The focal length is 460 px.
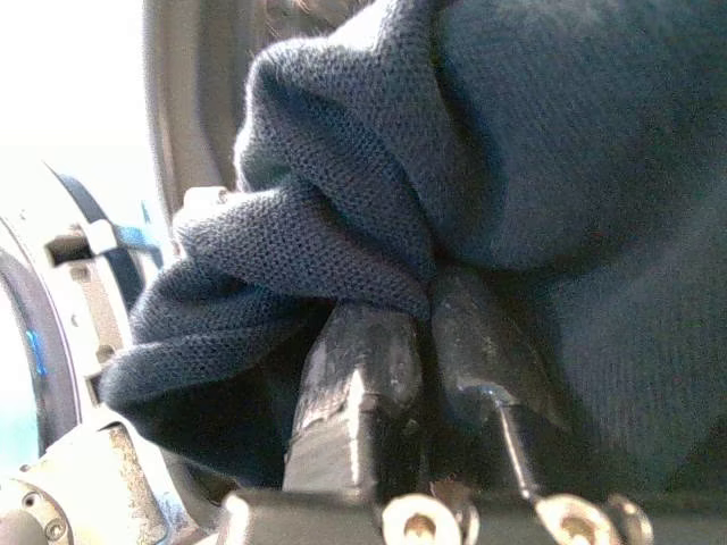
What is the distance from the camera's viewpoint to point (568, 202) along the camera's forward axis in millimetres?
66

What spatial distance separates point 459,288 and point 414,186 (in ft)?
0.059

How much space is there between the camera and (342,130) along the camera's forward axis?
0.066m

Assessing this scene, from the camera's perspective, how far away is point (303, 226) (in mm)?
66

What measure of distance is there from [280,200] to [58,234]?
26.5 cm

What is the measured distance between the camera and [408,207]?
0.230 feet

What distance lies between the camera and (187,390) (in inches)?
3.19

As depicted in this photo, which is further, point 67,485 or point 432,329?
point 67,485

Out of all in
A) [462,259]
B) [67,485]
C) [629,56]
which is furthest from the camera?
[67,485]

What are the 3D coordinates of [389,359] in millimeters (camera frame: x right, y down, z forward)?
(3, 12, 62)

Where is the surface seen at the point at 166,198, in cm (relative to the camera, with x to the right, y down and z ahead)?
(-10.2, -3.6, 23.8)

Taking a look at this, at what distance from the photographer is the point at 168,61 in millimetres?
240

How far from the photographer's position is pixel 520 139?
0.063m

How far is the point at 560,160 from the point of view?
62mm

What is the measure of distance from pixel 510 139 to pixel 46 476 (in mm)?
256

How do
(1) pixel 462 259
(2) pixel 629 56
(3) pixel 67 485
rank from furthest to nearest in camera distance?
(3) pixel 67 485 > (1) pixel 462 259 > (2) pixel 629 56

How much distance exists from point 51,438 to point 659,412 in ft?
0.945

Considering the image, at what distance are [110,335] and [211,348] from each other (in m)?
0.226

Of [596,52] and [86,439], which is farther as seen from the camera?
[86,439]

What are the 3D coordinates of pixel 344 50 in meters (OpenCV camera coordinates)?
(-0.003, -0.029, 0.062)

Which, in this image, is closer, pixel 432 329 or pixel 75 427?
pixel 432 329

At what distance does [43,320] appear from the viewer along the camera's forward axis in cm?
26.5
